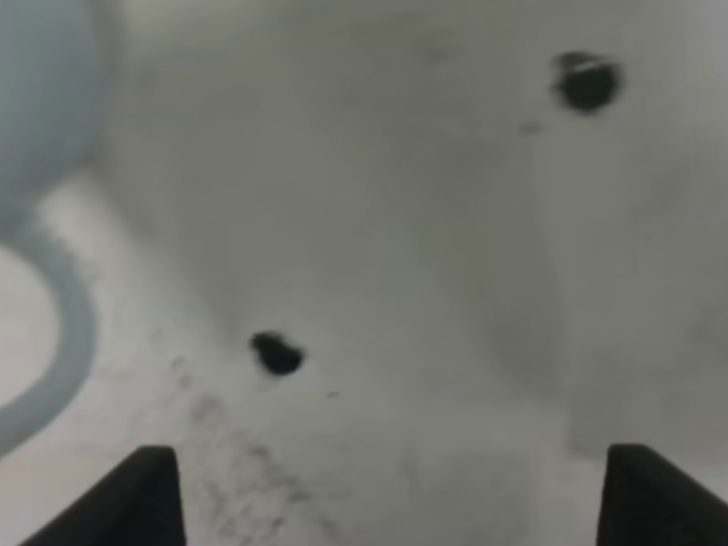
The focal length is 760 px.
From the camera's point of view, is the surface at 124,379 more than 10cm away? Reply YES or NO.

YES

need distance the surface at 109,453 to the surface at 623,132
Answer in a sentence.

The Euclidean distance from the surface at 109,453 to the surface at 623,132 measures 13.9cm.

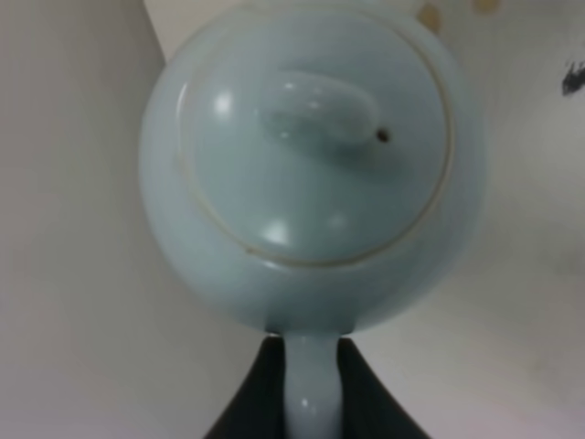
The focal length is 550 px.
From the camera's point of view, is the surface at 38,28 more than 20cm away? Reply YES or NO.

YES

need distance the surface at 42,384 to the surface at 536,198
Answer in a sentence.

The Euclidean distance from the surface at 42,384 to the surface at 536,198 measures 27.1cm.

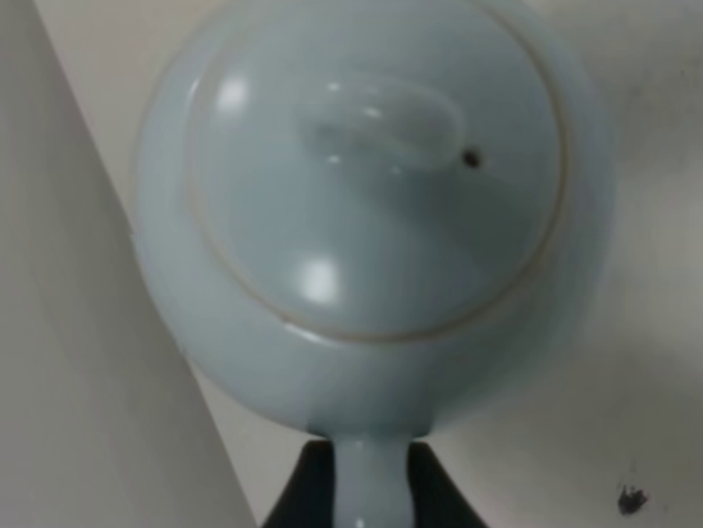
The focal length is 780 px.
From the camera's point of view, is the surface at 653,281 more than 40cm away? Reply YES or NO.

NO

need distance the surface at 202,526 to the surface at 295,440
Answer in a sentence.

The Euclidean distance from the surface at 202,526 to the surface at 295,440 measures 12.6cm.

